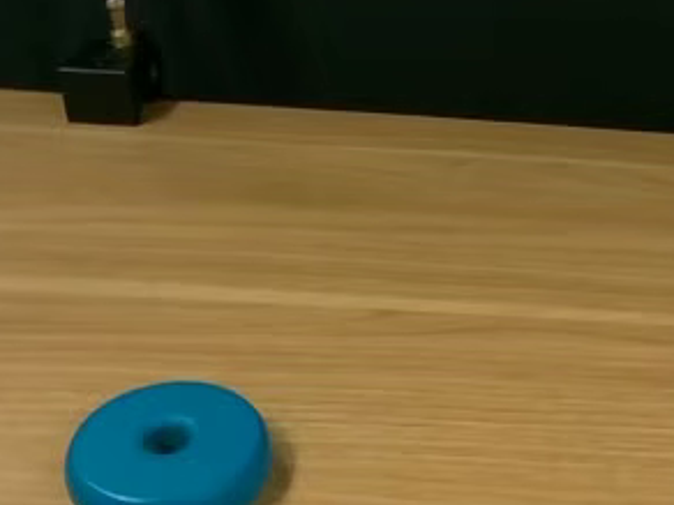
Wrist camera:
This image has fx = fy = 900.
The range from the camera to pixel 541,24 is sixty-eight centimetres.
Along the camera's viewing axis, pixel 243,35 is seventy-three centimetres out.
The estimated distance from pixel 405,480 to pixel 541,24 is forty-six centimetres.
The image puts pixel 15,478 at a depth of thirty-three centimetres.
From where the picture was taken, pixel 86,1 is about seventy-five centimetres away.
The estimated depth of pixel 405,480 from the camera is thirty-two centimetres.
